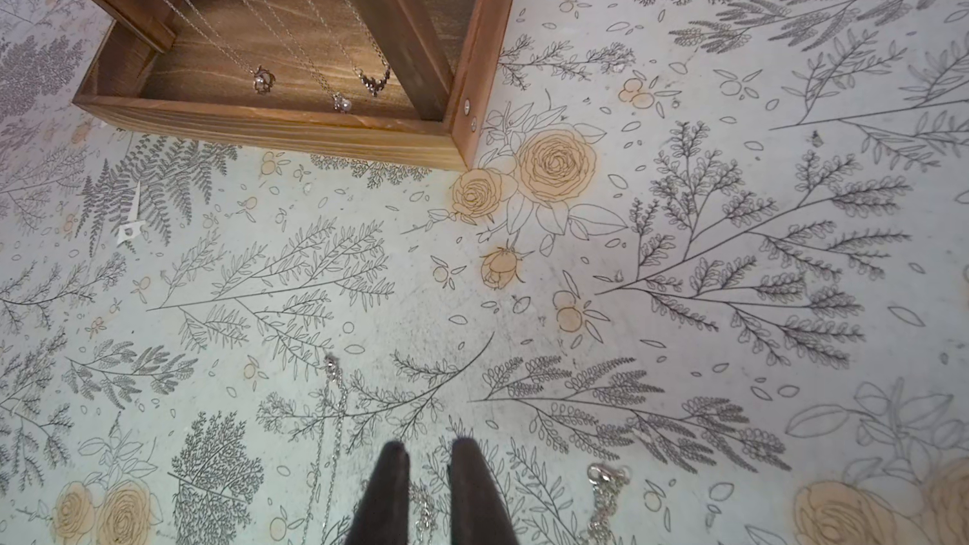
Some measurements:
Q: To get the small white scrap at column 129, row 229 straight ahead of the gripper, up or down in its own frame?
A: Down.
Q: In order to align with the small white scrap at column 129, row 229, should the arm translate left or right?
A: Left.
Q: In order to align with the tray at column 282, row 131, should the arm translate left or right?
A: Left.
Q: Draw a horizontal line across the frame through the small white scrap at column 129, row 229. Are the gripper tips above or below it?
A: Below.
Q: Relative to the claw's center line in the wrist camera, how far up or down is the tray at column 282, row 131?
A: Up by 2.3 cm.
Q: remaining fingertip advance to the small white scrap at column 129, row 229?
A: 21.1 cm.
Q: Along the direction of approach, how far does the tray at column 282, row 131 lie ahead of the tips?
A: 17.6 cm.
